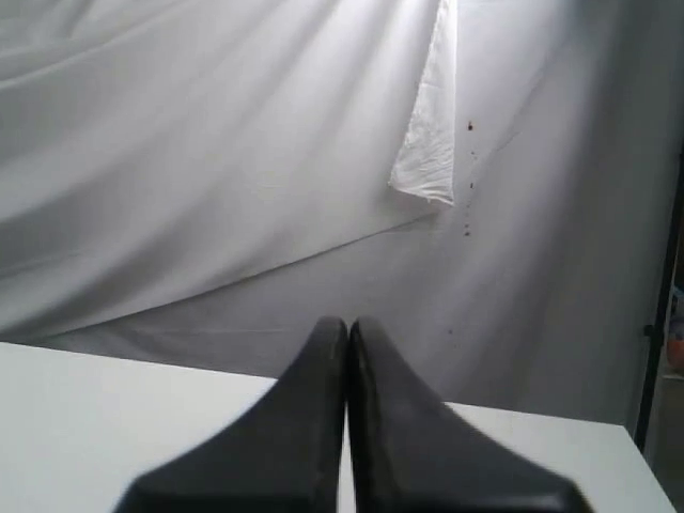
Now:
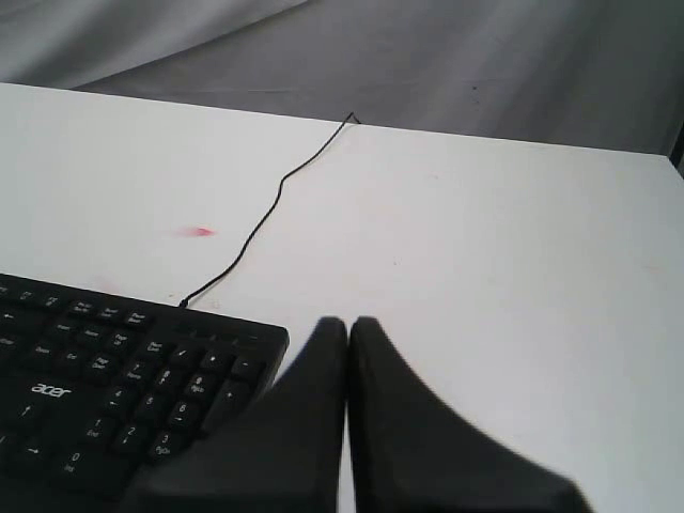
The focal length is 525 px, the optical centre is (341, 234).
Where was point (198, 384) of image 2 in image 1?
out of view
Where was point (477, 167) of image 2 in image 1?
hidden
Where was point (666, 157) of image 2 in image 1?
[626, 427]
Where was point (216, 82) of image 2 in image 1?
[211, 325]
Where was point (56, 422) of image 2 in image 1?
out of view
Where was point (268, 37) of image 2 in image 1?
[263, 288]
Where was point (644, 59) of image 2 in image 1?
[598, 312]
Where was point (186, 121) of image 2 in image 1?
[185, 389]
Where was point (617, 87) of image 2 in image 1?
[578, 335]
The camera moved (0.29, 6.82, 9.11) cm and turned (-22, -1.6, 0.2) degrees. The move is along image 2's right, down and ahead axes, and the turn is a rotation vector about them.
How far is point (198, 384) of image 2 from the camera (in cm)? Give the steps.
Same point in image 1: out of view, so can't triangulate
Depth: about 29.6 cm
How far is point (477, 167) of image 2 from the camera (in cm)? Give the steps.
Same point in image 1: hidden, so can't triangulate
Depth: about 60.7 cm
